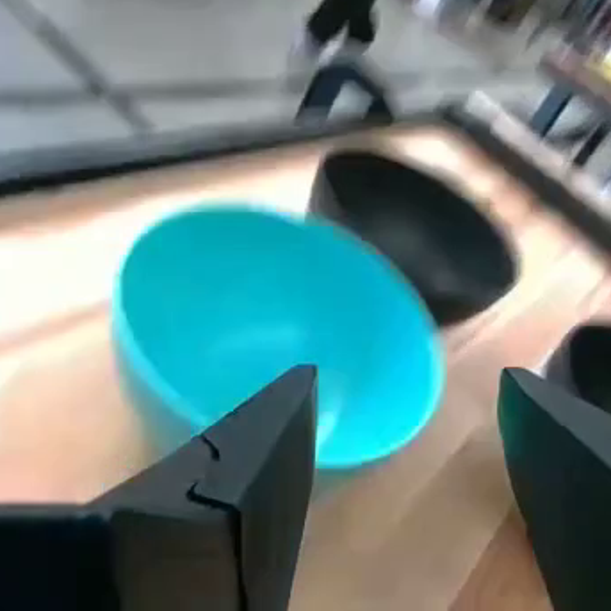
Q: Is the target, the teal bowl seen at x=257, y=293, left or right of where the fingers are?
A: Left
Q: How far forward along the approach axis does the teal bowl sit relative to the gripper's fingertips in centimetres?
A: Roughly 20.4 cm
